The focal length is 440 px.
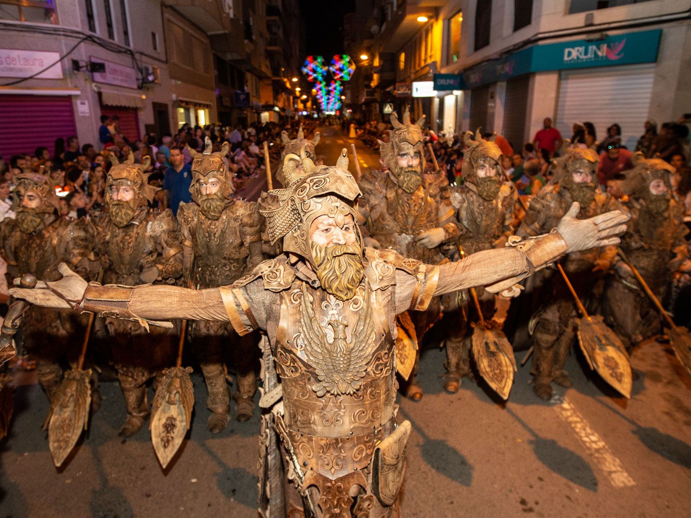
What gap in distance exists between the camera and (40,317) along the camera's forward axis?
14.8ft

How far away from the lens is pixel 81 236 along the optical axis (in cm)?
468

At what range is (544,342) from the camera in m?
5.29

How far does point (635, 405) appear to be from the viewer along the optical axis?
5205 millimetres

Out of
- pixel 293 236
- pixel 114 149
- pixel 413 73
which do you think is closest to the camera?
pixel 293 236

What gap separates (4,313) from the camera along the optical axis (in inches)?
273

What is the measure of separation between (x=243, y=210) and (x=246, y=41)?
36.7 meters

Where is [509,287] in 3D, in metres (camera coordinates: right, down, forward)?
(0.96, 0.17, 2.71)

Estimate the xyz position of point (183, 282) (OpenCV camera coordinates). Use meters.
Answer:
(-1.83, 0.27, 4.83)

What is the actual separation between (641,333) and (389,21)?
116ft

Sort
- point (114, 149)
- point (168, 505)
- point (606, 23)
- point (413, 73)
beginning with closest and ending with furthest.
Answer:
point (168, 505) → point (114, 149) → point (606, 23) → point (413, 73)

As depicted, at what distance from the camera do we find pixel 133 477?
408 cm

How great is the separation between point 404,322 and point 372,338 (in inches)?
102

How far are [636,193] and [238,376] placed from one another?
5.18 m

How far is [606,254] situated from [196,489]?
5.10 metres

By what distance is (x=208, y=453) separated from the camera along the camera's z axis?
442 cm

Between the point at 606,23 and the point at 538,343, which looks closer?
the point at 538,343

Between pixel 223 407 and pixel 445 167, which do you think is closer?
pixel 223 407

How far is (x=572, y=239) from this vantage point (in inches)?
105

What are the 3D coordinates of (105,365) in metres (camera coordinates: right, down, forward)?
(-3.08, 1.36, 5.40)

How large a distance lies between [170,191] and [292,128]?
103ft

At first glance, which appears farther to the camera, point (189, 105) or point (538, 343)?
point (189, 105)

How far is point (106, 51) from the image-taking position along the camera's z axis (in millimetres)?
15915
